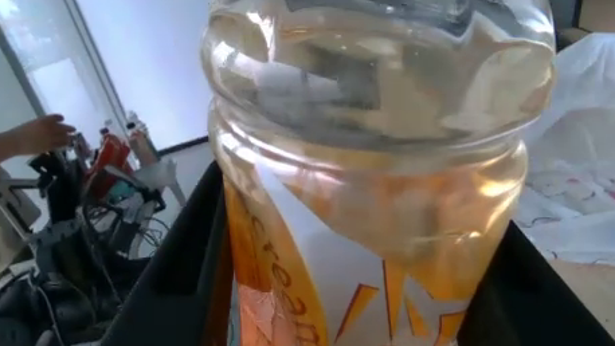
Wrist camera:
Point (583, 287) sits 0.362 metres from the camera.
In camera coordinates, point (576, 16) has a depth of 0.682 metres.
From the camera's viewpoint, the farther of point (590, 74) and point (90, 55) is point (90, 55).
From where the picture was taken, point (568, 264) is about 0.386 metres away.
